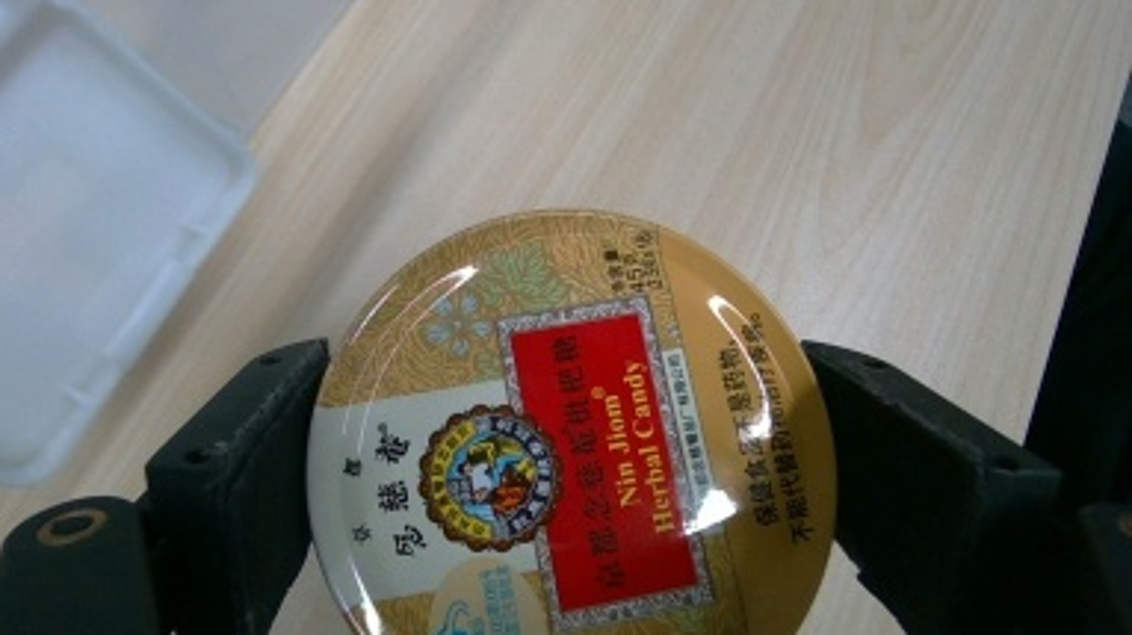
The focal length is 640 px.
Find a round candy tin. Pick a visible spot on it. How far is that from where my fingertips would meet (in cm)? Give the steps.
Where the fingertips would meet: at (563, 376), depth ≈ 11.2 cm
Round candy tin: at (571, 468), depth ≈ 7.8 cm
Ahead = object depth - fingertip depth = 7.8 - 11.2 = -3.4 cm
Right of the fingertips ≈ -0.2 cm
Down from the fingertips ≈ 0.9 cm
Distance = sqrt(ahead^2 + right^2 + down^2) = sqrt((-3.4)^2 + (-0.2)^2 + 0.9^2) = 3.5 cm
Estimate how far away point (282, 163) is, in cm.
18.0
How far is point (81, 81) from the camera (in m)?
0.101
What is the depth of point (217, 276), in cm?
17.0
